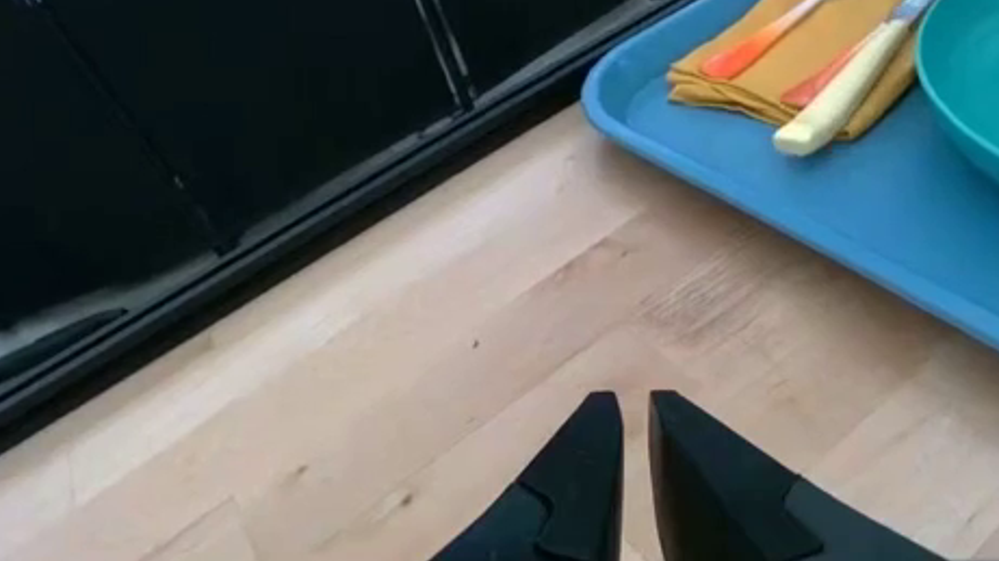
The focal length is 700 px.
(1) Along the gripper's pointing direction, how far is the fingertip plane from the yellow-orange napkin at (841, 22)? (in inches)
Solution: The yellow-orange napkin at (841, 22): 12.2 inches.
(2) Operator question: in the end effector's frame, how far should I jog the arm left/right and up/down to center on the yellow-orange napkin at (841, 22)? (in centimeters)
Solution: Go 14.1 centimeters to the right and 6.4 centimeters up.
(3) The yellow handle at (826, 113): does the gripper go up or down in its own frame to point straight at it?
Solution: In the tool frame, pointing straight at the yellow handle at (826, 113) requires the gripper to move up.
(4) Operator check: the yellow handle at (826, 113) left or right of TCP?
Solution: right
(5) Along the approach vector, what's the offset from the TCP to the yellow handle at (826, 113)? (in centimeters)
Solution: I'd say 22.8 centimeters.
